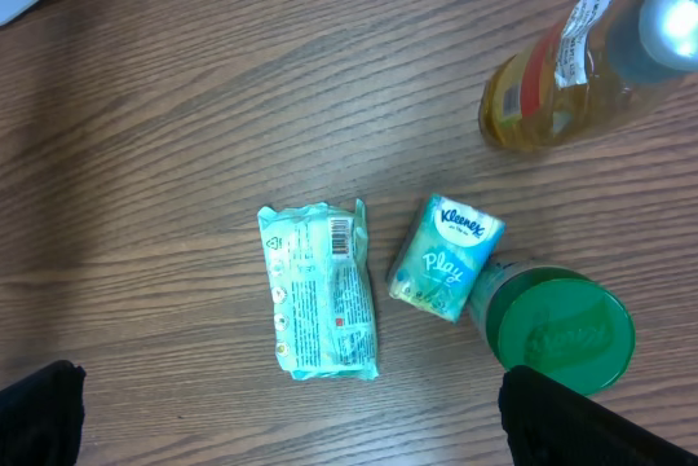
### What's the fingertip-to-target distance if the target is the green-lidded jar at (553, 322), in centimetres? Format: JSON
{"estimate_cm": 17.6}

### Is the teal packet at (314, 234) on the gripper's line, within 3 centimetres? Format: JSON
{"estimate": false}

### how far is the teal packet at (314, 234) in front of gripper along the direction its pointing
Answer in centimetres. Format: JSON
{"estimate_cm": 19.3}

